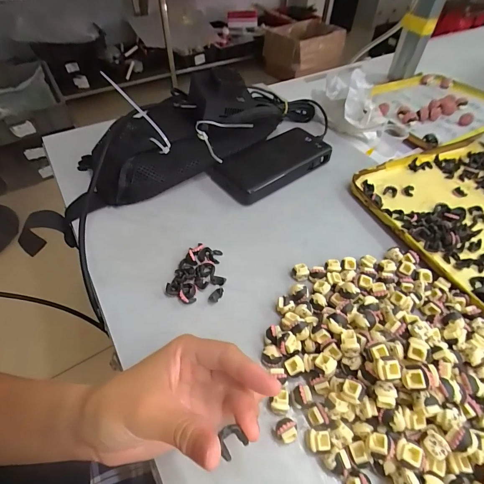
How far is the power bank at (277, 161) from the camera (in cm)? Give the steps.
Endpoints: (223, 189), (321, 140)
True span: about 14.9 cm
Span in pixels = sqrt((321 - 223)^2 + (189 - 140)^2) = 110 px
Focal length: about 300 px
Depth = focal length * true span / span in pixels = 300 * 14.9 / 110 = 40.6 cm
